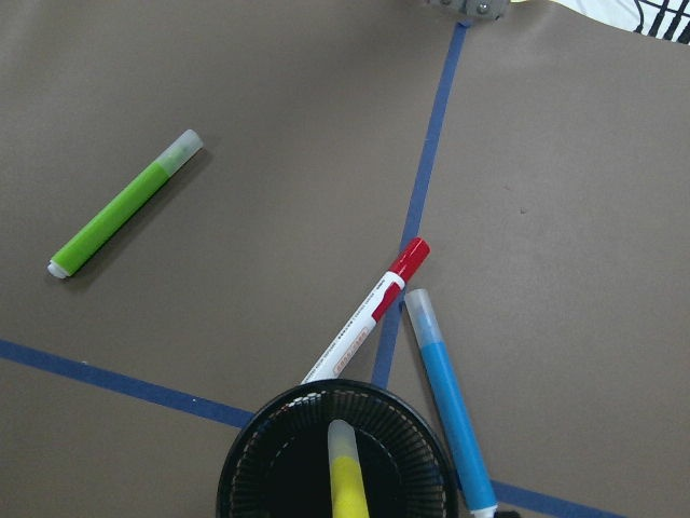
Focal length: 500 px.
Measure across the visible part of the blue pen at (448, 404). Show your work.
Actual span ≈ 1.5 cm
Edges: (438, 408), (462, 400)
Apparent span = √((462 - 438)² + (408 - 400)²) = 25 px
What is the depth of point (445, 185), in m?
0.36
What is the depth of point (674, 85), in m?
0.41
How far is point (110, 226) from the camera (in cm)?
32.8
